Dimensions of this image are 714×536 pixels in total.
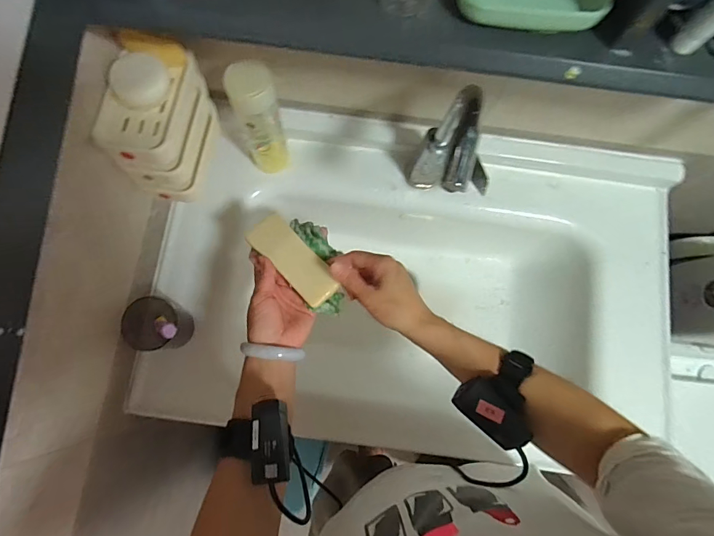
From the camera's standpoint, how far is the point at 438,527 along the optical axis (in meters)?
0.356

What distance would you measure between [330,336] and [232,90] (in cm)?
50.8

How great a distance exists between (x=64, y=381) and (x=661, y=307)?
837 millimetres

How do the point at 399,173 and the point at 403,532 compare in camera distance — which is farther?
the point at 399,173

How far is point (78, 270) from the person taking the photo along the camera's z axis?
0.454 metres

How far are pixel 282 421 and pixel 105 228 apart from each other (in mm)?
326

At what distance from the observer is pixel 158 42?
0.453 meters

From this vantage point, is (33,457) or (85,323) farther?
(85,323)

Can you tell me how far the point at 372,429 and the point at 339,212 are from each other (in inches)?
13.74

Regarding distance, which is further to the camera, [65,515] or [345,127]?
[345,127]

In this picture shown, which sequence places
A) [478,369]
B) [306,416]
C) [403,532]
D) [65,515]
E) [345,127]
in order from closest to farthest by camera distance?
[403,532], [478,369], [65,515], [306,416], [345,127]

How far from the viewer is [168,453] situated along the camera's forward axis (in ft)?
2.305

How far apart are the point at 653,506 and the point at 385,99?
55.4 centimetres

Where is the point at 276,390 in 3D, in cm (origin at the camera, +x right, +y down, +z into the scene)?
(-8.5, 12.9, 42.9)

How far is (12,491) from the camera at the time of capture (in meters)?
0.381

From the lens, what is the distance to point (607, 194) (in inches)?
28.18

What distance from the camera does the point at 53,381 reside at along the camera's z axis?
42.9cm

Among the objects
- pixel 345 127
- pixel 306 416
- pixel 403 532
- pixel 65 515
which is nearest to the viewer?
pixel 403 532

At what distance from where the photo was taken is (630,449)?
0.337m

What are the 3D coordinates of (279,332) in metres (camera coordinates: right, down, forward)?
(-0.087, 0.072, 0.456)

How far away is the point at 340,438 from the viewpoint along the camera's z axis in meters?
0.602

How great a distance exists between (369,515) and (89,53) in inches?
22.85

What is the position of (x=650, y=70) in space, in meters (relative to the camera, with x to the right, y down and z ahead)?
(0.256, -0.172, 0.372)
